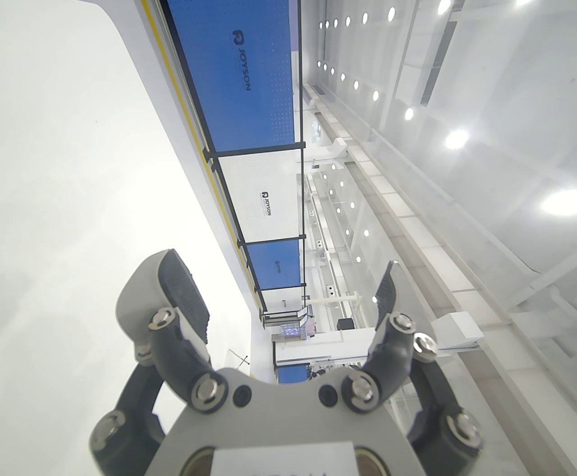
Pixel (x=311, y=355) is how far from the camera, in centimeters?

Approximately 417.1 cm.

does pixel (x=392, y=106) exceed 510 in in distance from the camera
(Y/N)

N

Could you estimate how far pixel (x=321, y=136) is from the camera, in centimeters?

Its depth is about 758.3 cm.

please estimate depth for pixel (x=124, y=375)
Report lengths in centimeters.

It's about 24.3 cm away.

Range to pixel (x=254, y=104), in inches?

About 75.6 in from the camera.

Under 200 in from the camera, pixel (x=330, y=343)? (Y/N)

Y

